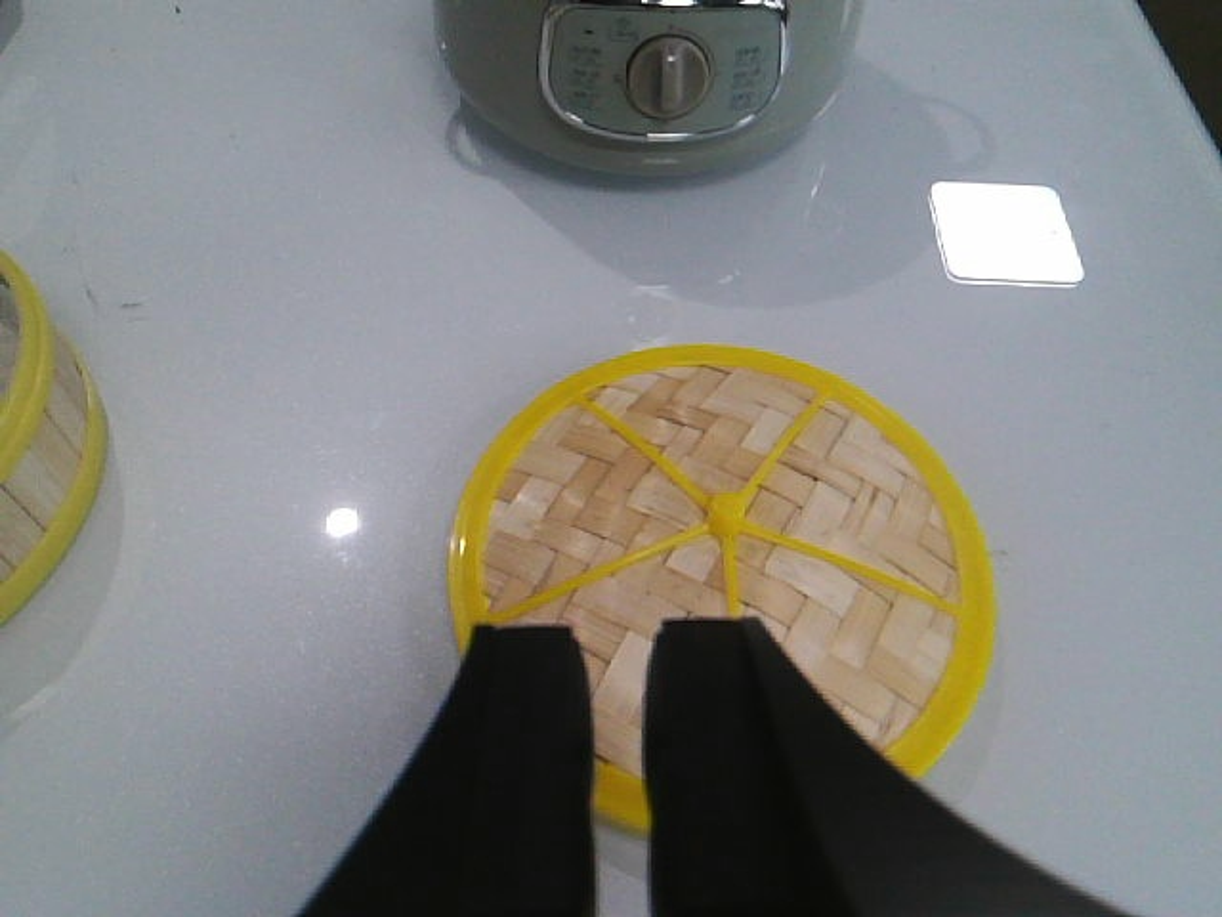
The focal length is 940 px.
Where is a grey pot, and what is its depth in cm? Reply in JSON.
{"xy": [650, 77], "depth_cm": 46.0}
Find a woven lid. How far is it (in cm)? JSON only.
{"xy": [745, 495], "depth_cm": 37.7}
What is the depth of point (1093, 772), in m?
0.360
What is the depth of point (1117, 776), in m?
0.359
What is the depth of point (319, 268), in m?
0.500
